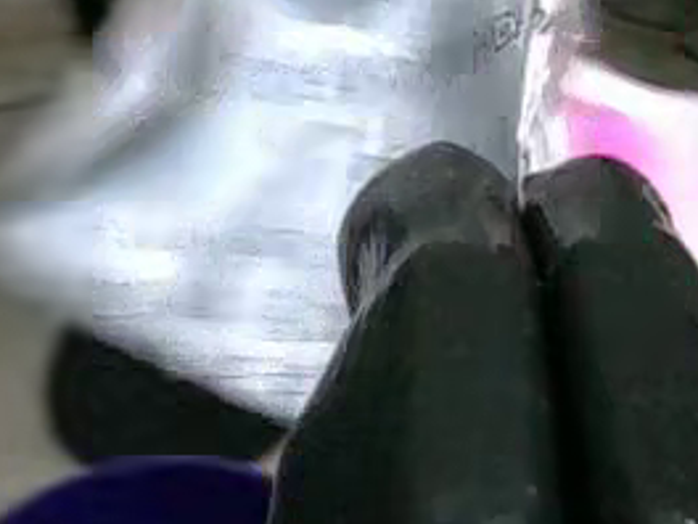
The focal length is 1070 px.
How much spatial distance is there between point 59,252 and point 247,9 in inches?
1.54

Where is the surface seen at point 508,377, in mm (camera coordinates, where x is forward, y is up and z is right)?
(63, -7, 9)

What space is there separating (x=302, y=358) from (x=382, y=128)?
31 millimetres

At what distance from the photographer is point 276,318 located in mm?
133

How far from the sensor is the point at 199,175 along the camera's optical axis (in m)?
0.138

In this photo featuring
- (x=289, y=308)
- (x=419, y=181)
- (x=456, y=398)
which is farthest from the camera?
(x=289, y=308)

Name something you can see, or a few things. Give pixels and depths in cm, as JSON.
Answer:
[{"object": "crumpled white paper", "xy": [350, 93], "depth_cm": 14.0}]

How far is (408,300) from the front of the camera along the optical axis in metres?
0.069

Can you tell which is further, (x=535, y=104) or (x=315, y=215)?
(x=315, y=215)

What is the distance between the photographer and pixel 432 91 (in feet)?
0.451

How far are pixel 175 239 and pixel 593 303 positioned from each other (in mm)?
75

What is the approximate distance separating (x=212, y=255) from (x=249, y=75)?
0.079 feet

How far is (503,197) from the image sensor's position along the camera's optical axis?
8.7 cm

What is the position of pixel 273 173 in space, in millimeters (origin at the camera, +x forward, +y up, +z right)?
(138, 11, -9)

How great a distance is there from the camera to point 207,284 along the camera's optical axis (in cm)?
13.4

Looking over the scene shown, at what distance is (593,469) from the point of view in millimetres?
62

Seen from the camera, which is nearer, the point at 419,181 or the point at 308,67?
the point at 419,181

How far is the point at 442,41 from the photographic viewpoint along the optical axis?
137 millimetres
